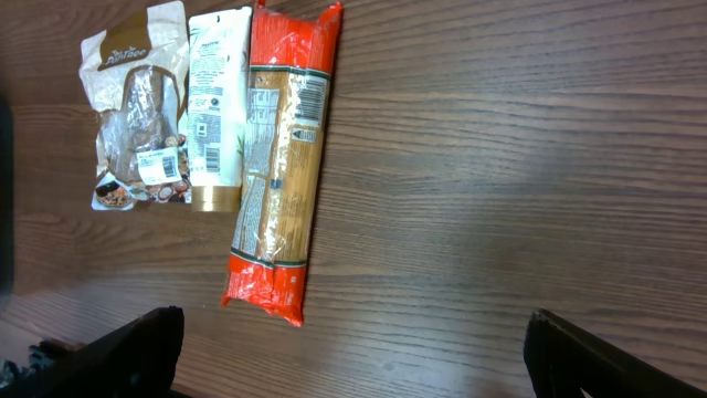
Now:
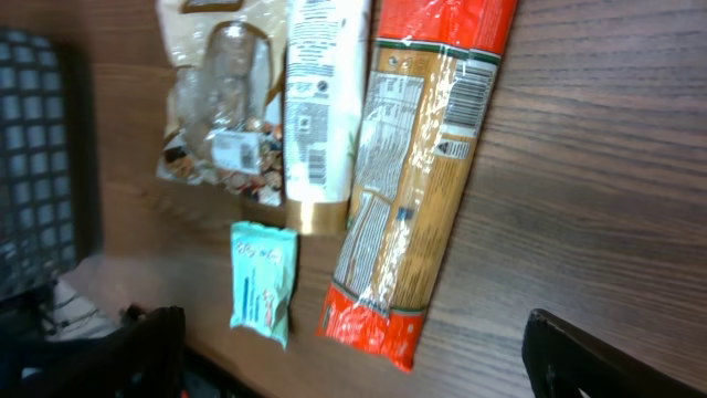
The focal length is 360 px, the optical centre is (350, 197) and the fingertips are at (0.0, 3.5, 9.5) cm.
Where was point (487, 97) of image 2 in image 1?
[324, 101]
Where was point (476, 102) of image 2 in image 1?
[315, 102]
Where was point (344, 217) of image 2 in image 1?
[237, 199]
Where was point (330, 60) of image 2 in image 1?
[220, 83]
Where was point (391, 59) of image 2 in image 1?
[259, 78]
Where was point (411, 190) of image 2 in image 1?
[278, 165]
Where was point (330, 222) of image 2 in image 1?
[226, 202]
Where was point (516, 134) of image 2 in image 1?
[348, 125]
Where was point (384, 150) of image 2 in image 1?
[260, 142]
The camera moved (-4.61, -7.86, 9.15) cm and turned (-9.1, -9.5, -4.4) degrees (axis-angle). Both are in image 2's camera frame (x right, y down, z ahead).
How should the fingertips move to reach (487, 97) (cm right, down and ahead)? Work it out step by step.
Same point in image 1: (324, 101)
Lens distortion: small
With the camera's turn undone = (324, 101) rotated by (9.1, 9.5, 4.4) degrees = (394, 36)
Parallax in x = 394 - 487 = -93 px
Pixels from centre = 394 - 350 = 44 px
Depth = (focal length * move right - pixels from centre * move ahead) / parallax = (360 * (-4.61) - 44 * 9.15) / (-93) = (-1659.6 - 402.6) / (-93) = -2062.2 / (-93) = 22.2 cm
Right of the camera ~ 8.6 cm
Down from the camera ~ -6.2 cm
From the fingertips = (right, down, depth) - fingertips = (8.6, -6.2, 22.2) - (0.0, 3.5, 9.5) = (8.6, -9.7, 12.7) cm
Between the fingers? no
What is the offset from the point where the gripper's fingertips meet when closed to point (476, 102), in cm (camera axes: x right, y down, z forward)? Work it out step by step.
Same point in image 1: (315, 102)
Lens distortion: small
With the camera's turn undone = (315, 102) rotated by (9.1, 9.5, 4.4) degrees = (385, 37)
Parallax in x = 385 - 476 = -91 px
Pixels from centre = 385 - 350 = 35 px
Depth = (focal length * move right - pixels from centre * move ahead) / parallax = (360 * (-4.61) - 35 * 9.15) / (-91) = (-1659.6 - 320.25) / (-91) = -1979.85 / (-91) = 21.8 cm
Right of the camera = (x - centre x) * depth / focal length = (476 - 350) * 21.8 / 360 = 7.6 cm
Down from the camera = (y - centre y) * depth / focal length = (102 - 197) * 21.8 / 360 = -5.8 cm
From the fingertips = (right, down, depth) - fingertips = (7.6, -5.8, 21.8) - (0.0, 3.5, 9.5) = (7.6, -9.3, 12.3) cm
Between the fingers? no
